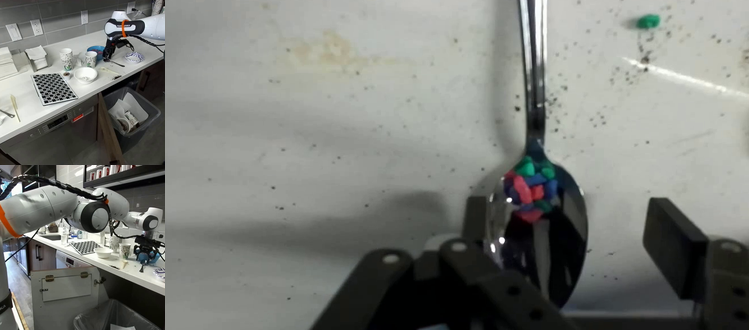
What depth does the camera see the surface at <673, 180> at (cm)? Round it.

Roughly 18 centimetres.

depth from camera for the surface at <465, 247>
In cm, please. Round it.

Roughly 12 centimetres.

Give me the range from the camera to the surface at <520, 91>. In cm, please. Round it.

Roughly 16 centimetres.

